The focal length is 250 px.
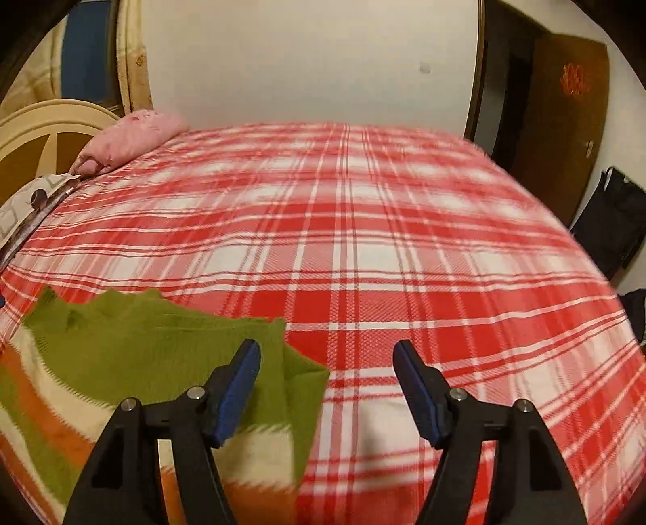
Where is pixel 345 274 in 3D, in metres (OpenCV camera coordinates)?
(0.020, -0.003, 0.240)

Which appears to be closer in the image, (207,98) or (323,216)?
(323,216)

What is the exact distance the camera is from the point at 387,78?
1311mm

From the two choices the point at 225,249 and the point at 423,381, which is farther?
the point at 225,249

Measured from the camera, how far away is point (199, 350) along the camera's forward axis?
163 mm

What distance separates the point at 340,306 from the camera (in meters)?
0.212

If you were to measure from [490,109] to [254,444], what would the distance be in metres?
4.131

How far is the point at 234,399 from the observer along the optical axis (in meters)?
0.080

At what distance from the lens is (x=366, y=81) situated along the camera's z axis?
132.6 cm

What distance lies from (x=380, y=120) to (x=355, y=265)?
1.778m

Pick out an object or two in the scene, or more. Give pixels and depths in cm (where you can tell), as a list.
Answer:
- door [565,120]
- headboard [44,133]
- wall [303,60]
- blanket [363,263]: 25.3 cm

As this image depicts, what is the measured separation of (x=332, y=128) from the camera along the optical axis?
772 mm

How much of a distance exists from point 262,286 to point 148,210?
31.0 cm

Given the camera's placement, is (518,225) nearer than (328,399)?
No

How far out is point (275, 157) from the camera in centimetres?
50.5

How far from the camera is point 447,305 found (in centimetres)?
21.6

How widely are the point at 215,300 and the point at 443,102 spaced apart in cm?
210.8

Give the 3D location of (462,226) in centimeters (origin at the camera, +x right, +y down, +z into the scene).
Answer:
(20.0, -7.5, 31.8)
